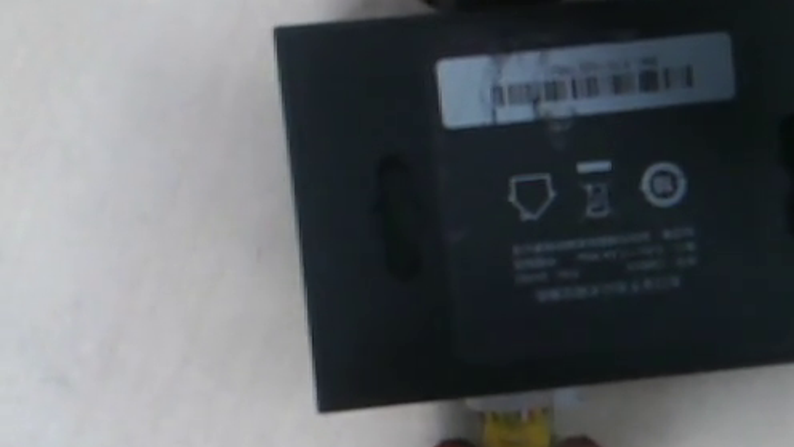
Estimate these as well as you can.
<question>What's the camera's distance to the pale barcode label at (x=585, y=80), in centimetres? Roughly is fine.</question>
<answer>The camera is 10cm from the pale barcode label at (x=585, y=80).</answer>
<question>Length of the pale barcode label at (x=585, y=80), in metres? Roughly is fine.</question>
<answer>I'd guess 0.04m.</answer>
